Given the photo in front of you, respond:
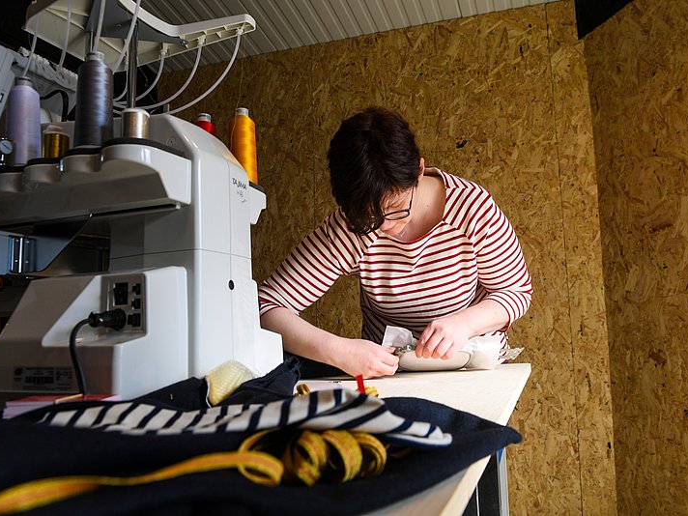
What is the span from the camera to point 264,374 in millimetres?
1021

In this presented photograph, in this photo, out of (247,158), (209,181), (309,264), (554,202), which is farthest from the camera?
(554,202)

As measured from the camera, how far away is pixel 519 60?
3081 mm

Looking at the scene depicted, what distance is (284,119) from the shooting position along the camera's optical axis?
3.53 m

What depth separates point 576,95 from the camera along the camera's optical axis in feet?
9.67

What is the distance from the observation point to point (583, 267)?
2827 millimetres

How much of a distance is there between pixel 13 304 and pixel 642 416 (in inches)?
101

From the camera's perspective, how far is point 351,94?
3412 millimetres

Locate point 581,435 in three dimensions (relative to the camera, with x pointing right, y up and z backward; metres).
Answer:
(1.16, -0.87, -2.76)

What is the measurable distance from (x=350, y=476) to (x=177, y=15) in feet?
10.8

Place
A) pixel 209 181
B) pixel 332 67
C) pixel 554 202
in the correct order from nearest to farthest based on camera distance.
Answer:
pixel 209 181 < pixel 554 202 < pixel 332 67

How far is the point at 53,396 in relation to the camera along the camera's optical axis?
2.46ft

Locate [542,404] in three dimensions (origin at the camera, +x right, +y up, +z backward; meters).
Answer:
(1.00, -0.74, -2.83)

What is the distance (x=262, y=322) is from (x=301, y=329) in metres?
0.15

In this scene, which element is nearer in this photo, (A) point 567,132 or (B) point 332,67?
(A) point 567,132

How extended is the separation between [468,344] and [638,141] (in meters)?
1.89

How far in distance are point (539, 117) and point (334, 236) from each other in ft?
6.40

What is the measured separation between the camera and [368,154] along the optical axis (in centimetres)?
123

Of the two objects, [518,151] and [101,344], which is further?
[518,151]

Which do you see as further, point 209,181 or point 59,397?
point 209,181

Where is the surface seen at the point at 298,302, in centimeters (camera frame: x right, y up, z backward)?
(-13, -12, -152)

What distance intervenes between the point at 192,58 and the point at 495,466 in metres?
3.32

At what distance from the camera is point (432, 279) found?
153 cm
